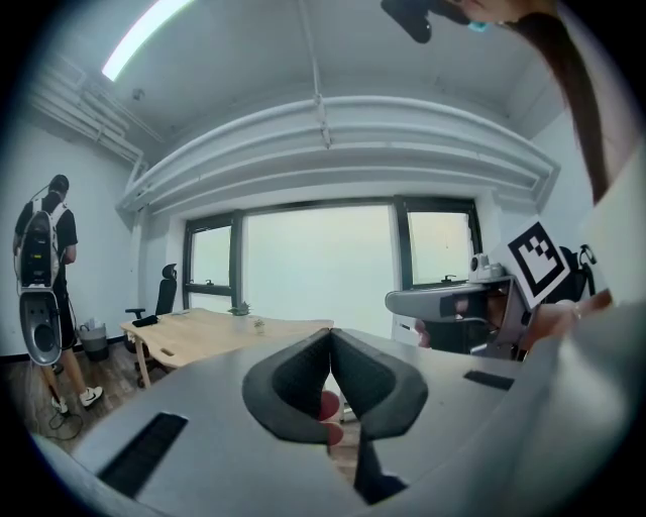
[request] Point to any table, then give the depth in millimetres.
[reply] 201,332, 709 mm
